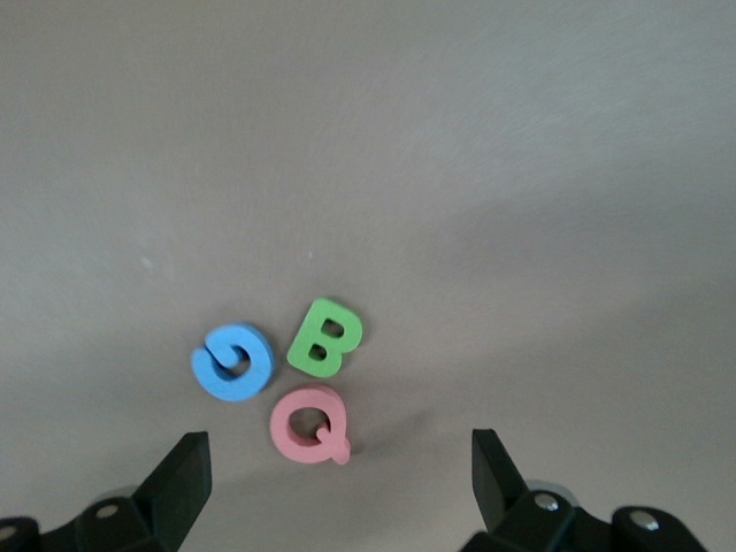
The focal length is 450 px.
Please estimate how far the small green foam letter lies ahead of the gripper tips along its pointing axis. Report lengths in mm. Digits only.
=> 31
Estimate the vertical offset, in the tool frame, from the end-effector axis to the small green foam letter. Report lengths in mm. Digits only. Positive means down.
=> -33
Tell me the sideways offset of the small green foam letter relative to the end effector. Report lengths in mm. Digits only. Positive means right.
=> -6
